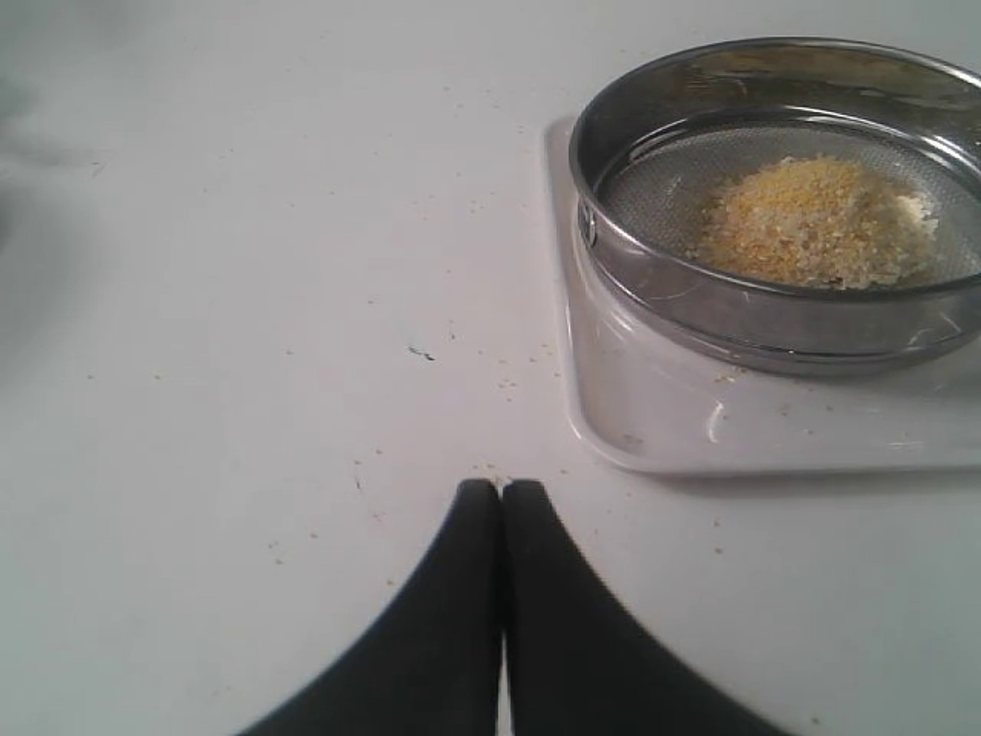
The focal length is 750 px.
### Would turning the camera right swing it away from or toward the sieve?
Toward.

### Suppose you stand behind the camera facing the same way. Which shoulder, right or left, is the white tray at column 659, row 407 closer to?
Right.

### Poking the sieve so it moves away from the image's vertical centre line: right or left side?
Left.

